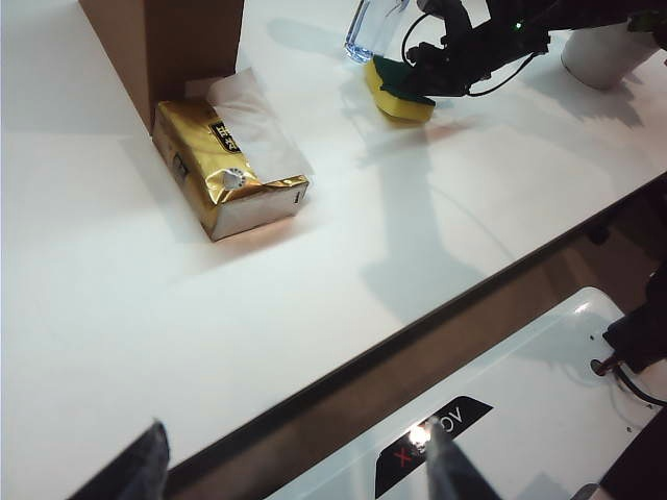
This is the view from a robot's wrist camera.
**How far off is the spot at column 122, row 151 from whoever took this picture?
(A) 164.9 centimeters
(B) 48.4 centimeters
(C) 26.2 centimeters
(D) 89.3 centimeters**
(B)

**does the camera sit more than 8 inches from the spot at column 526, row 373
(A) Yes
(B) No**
(A)

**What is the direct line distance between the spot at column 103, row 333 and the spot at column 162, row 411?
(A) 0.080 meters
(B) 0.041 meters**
(A)

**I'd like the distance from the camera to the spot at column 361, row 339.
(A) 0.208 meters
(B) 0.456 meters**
(B)

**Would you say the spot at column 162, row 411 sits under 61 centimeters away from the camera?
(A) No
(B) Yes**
(B)

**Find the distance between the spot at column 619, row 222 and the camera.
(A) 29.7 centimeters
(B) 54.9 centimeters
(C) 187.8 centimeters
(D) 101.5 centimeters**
(C)

